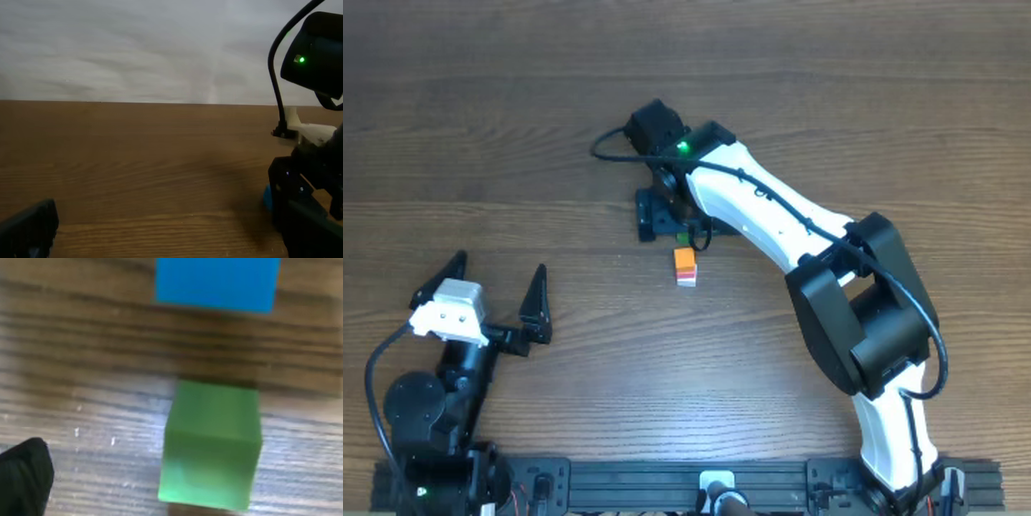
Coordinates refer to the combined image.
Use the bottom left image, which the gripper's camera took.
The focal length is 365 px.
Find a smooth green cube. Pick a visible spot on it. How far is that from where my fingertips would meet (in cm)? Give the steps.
Where the fingertips would meet: at (220, 458), depth ≈ 9.9 cm
Smooth green cube: at (212, 445), depth ≈ 9.6 cm
Ahead = object depth - fingertip depth = 9.6 - 9.9 = -0.3 cm
Right of the fingertips ≈ -0.2 cm
Down from the fingertips ≈ -0.4 cm
Straight-line distance = √(ahead² + right² + down²) = √((-0.3)² + (-0.2)² + (-0.4)²) = 0.5 cm
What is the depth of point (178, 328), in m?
0.111
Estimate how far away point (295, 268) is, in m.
0.103
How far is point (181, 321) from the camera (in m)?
0.110
